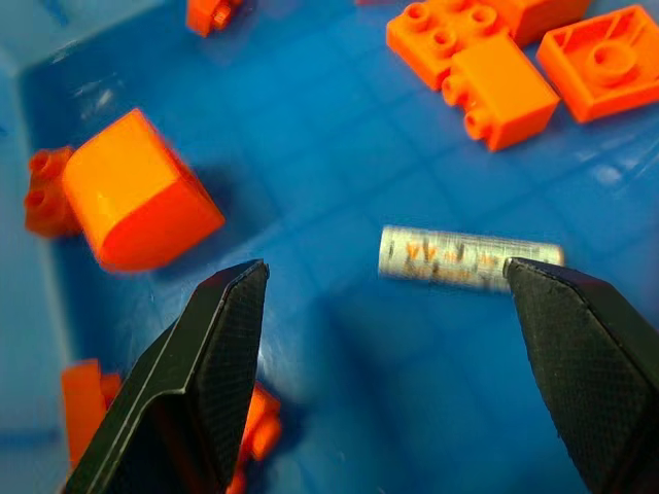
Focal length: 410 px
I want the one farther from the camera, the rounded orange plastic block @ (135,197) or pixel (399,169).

Pixel (399,169)

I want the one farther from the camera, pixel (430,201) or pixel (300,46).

Pixel (300,46)

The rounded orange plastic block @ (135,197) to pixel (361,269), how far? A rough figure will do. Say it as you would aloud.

Sixty-nine millimetres

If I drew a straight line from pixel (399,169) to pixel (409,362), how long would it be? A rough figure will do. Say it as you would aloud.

Sixty-four millimetres

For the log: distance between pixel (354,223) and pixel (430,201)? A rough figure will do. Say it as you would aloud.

Twenty-six millimetres

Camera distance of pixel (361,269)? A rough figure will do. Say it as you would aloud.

One hundred twenty-six millimetres

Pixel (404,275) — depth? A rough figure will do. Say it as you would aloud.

One hundred twenty millimetres

